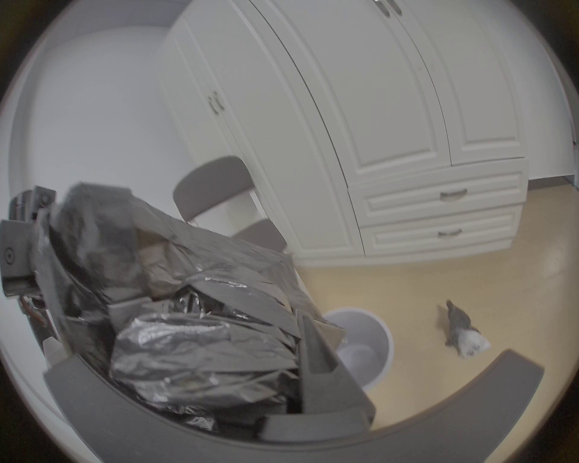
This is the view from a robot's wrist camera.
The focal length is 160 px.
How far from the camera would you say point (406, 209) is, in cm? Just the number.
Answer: 51.5
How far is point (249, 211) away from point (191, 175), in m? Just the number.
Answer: 0.377
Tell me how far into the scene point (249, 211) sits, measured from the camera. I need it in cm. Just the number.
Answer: 90.3
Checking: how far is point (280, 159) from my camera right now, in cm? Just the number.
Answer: 63.3
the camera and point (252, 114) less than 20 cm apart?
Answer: no
